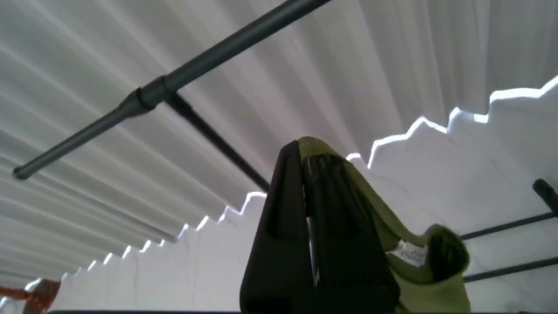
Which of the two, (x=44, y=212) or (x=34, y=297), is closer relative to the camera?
(x=44, y=212)

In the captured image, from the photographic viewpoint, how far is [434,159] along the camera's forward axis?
52.18 inches

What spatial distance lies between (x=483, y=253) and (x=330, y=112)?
80.5 cm

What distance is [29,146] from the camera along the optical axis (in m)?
1.188

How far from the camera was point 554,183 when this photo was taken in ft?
3.426

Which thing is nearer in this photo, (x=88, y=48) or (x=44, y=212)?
(x=88, y=48)

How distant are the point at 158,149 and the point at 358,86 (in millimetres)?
951

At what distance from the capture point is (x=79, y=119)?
1.128 meters

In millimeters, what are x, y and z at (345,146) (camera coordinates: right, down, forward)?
(353, -62, 1463)

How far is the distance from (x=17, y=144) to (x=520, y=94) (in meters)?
2.210

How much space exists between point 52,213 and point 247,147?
120.2cm

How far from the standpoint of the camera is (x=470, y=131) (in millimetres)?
1313

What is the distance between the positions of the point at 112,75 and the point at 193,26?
35.1cm

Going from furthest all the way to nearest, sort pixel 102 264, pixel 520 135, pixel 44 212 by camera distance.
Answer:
pixel 102 264, pixel 44 212, pixel 520 135

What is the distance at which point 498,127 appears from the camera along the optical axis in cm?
125.8

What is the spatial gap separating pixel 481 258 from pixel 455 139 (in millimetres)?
554

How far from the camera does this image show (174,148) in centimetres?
134.2

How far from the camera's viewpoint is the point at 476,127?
1.307 m

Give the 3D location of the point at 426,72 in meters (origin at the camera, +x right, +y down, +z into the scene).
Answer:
(0.612, -0.354, 1.148)

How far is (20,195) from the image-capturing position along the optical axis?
1.435 meters

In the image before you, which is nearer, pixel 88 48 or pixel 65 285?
pixel 88 48

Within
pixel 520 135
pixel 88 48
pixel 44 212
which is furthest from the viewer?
pixel 44 212

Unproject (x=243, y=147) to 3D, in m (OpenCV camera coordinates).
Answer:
(-0.164, -0.054, 1.372)
